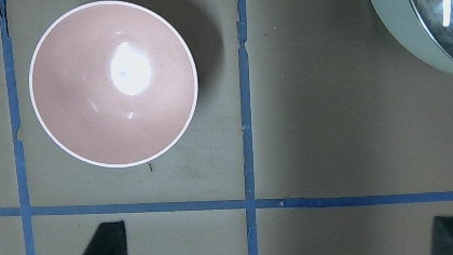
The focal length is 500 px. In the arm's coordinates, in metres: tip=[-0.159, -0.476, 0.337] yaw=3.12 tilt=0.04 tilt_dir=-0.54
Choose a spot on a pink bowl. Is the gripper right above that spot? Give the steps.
Pink bowl: pixel (112, 79)
Going straight down, the gripper lands at: (263, 78)
Offset right in the image ≈ -0.151 m
Offset up in the image ≈ 0.002 m
Image right, in the arm's axes = (cos(yaw), sin(yaw)) = (cos(3.12), sin(3.12)) = (-1.000, 0.022)
Image up, in the arm's axes = (-sin(yaw), cos(yaw)) = (-0.022, -1.000)
Move = offset right × image right + offset up × image up = -0.151 × (-1.000, 0.022) + 0.002 × (-0.022, -1.000) = (0.151, -0.005) m
Goal = tip + move = (-0.159, -0.476) + (0.151, -0.005) = (-0.008, -0.481) m
Length of the move = √(0.151² + (-0.005)²) = 0.151 m
Lined up (within 0.02 m)? 0.151 ≥ 0.02, so no
